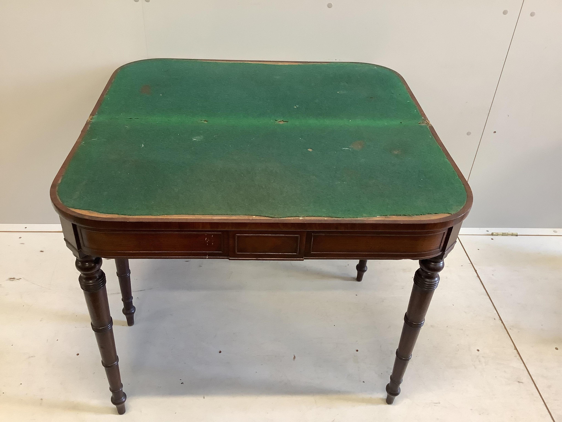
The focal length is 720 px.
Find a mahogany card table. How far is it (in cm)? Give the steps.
Pixel: (256, 177)
Edges: (54, 180), (462, 177)
Apparent span = √((462 − 54)² + (180 − 177)²) = 408 px
Physical span ≈ 90.0 cm
Distance from the camera = focal length × physical span / apparent span = 720 × 90.0 / 408 = 158.8 cm
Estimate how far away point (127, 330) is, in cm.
210.4
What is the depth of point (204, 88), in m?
1.91
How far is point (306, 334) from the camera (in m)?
2.11
